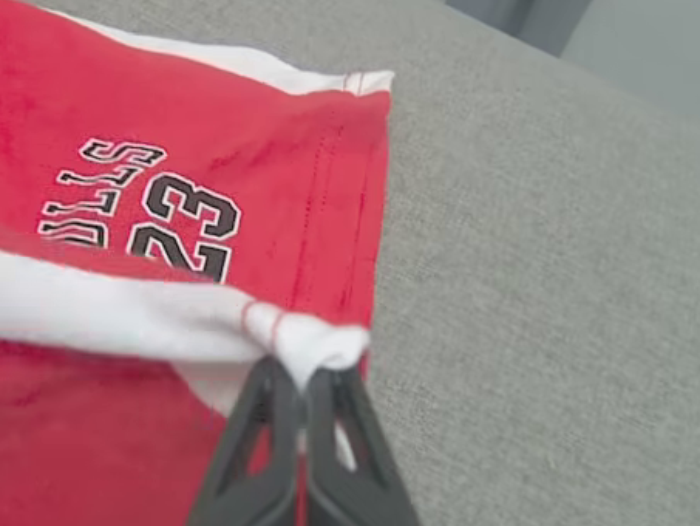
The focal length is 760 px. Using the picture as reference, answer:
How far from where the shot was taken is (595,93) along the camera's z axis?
34.3cm

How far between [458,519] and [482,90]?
0.18 metres

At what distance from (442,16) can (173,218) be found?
7.02 inches

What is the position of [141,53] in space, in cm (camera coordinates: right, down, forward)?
(-7.4, -7.3, 26.8)

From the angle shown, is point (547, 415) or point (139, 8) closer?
point (547, 415)

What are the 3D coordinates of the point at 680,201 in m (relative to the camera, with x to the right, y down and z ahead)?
(0.126, -0.023, 0.307)

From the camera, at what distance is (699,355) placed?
0.863ft

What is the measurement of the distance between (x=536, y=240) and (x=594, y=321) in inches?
1.36

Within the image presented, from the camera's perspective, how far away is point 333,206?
257mm

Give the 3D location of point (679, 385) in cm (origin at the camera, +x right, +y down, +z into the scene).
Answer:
(10.5, 4.0, 25.3)

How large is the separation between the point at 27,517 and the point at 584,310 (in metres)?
0.18

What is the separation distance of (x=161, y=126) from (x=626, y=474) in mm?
183

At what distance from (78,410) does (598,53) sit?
2.069ft

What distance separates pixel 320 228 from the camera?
251 mm

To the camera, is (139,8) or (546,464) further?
(139,8)

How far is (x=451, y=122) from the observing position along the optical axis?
0.30 metres

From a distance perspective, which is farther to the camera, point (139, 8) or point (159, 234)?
point (139, 8)

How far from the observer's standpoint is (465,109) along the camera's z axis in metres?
0.31

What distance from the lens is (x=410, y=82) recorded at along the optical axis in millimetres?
309

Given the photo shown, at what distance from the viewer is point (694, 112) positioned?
69.9 centimetres

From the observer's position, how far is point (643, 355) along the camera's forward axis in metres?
0.26
